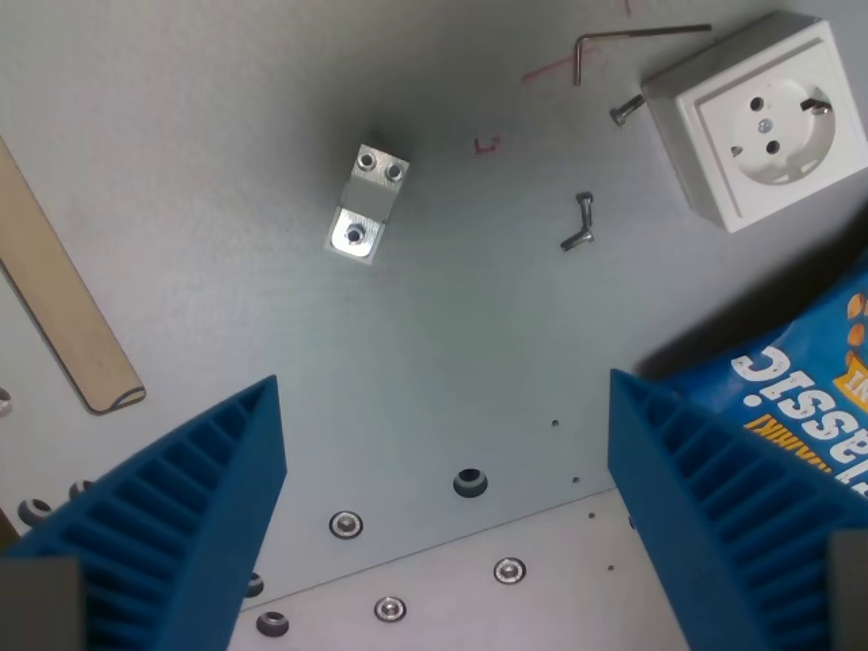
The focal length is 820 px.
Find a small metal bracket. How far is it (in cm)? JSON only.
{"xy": [368, 204], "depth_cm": 41.6}
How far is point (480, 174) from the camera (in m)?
0.441
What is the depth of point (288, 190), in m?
0.440
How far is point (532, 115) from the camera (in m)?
0.429
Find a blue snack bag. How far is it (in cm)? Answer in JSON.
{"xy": [814, 373], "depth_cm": 45.2}
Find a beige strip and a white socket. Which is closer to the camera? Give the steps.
Beige strip: pixel (61, 305), depth ~ 45.9 cm
White socket: pixel (760, 120), depth ~ 39.6 cm
Comparison: 39.6 < 45.9
Closer: white socket
